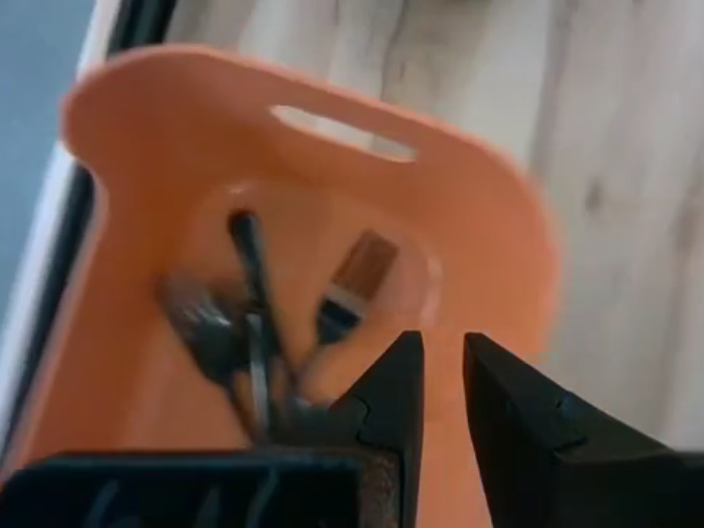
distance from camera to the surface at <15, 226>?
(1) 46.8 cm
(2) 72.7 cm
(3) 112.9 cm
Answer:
3
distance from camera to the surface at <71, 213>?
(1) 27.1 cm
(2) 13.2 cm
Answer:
1
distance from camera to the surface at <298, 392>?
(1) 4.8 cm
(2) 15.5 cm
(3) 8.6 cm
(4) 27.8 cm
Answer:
4
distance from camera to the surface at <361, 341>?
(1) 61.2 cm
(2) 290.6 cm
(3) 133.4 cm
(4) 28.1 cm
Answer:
4
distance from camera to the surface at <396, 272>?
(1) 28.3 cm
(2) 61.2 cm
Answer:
1
